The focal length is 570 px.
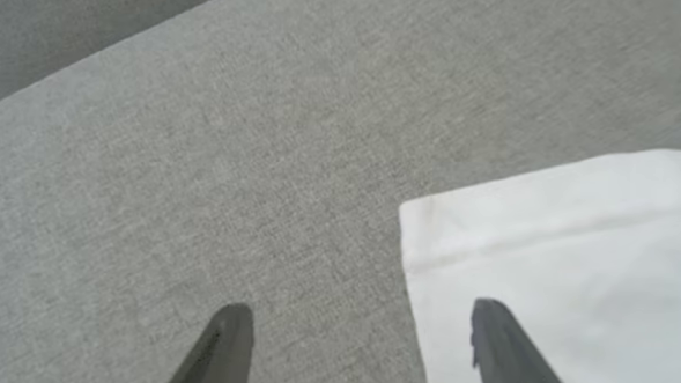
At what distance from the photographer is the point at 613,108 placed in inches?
6.26

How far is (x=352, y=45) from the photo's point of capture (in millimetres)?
186

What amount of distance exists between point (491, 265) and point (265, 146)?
7.4 cm

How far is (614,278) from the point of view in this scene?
128mm

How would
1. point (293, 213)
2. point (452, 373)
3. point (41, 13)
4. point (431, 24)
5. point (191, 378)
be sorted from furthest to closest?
point (41, 13) > point (431, 24) > point (293, 213) > point (452, 373) > point (191, 378)

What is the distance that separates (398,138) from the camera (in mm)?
164

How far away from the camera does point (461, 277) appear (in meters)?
0.139

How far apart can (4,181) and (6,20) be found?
16.6 cm

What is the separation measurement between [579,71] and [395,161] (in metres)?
0.060

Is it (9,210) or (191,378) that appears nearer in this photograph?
(191,378)

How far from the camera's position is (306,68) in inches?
7.26

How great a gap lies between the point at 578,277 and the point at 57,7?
295 millimetres

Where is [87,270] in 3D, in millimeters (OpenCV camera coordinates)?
(-70, 22, 157)

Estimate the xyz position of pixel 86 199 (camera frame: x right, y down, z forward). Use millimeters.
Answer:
(-75, 3, 170)

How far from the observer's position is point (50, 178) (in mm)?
179

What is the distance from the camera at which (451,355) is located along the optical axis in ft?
0.431

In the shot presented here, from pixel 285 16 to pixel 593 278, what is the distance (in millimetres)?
133

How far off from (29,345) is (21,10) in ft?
0.735

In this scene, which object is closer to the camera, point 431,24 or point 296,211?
point 296,211

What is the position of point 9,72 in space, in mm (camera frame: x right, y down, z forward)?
(-180, -64, 322)

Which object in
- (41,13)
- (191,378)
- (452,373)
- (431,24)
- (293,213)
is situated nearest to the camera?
(191,378)

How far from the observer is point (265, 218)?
6.17 inches
